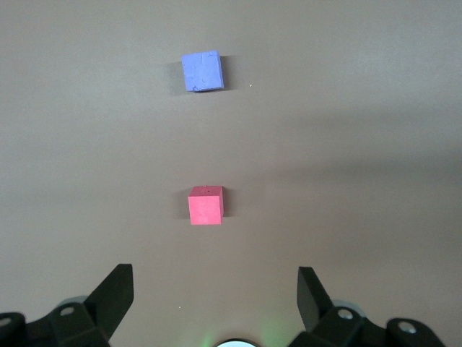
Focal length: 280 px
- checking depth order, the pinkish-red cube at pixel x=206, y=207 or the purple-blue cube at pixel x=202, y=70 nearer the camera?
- the purple-blue cube
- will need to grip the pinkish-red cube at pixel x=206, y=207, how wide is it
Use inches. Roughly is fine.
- 3 inches
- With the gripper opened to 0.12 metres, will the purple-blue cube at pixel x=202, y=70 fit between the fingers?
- yes
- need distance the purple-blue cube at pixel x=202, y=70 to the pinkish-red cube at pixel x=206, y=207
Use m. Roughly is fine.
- 0.25 metres
